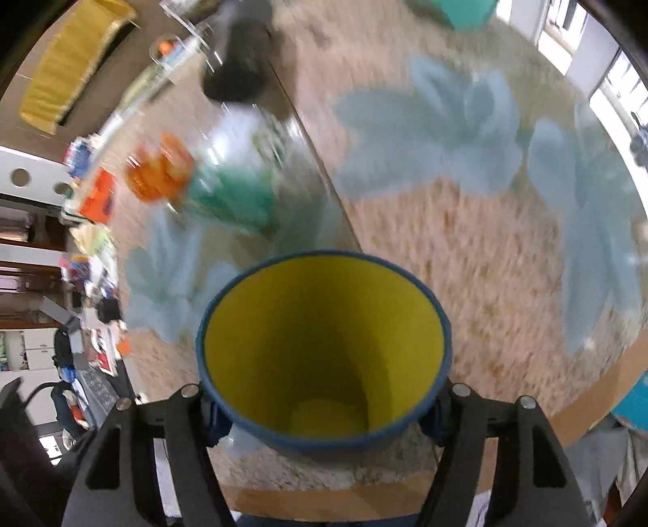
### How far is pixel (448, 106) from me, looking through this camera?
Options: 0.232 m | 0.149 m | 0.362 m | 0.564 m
0.149 m

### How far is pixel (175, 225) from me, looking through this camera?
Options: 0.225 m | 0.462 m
0.225 m

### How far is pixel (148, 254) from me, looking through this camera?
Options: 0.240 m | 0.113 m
0.240 m

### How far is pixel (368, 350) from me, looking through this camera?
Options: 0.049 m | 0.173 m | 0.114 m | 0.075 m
0.114 m

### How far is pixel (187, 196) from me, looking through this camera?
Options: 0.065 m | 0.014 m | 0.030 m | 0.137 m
0.137 m

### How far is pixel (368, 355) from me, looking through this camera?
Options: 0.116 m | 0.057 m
0.116 m

